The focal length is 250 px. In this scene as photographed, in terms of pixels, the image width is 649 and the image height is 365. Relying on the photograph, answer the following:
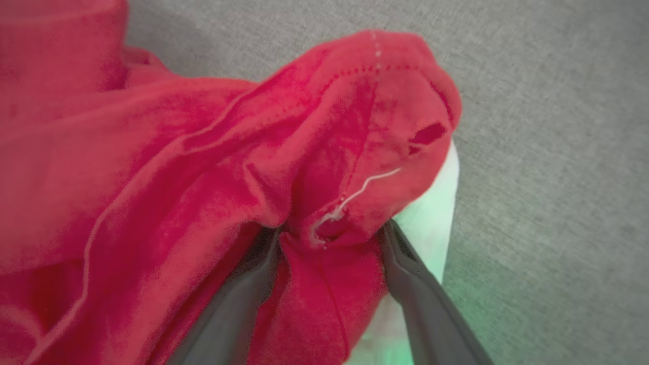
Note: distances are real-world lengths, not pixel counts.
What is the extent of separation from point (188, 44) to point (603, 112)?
19.3 cm

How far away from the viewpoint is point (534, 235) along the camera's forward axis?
97 millimetres

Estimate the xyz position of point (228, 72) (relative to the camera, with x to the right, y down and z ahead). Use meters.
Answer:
(-0.045, -0.052, 0.119)

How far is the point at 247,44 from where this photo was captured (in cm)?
12.0

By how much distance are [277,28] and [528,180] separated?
0.129 meters

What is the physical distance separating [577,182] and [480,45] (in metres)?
0.070

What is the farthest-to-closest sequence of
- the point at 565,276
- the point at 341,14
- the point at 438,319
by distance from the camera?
1. the point at 341,14
2. the point at 565,276
3. the point at 438,319

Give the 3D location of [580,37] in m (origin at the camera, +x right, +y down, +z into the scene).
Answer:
(0.118, -0.066, 0.109)

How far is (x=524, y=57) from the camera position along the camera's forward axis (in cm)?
10.8

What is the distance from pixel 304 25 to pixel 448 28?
6.6cm

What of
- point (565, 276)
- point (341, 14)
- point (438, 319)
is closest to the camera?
point (438, 319)

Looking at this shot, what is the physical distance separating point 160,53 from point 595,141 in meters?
0.204

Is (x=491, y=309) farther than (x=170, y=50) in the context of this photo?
No

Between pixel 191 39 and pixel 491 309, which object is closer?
pixel 491 309

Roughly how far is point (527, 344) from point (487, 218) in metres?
0.051

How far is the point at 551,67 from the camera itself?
0.350ft

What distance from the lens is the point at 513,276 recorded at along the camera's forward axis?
0.097 meters

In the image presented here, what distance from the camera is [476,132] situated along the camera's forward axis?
0.104m

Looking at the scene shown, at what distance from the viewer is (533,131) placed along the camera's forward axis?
0.103 meters

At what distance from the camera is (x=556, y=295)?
0.094 m

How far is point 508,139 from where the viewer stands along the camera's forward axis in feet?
0.338

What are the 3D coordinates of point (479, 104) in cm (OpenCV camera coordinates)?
(6.6, -3.3, 10.6)
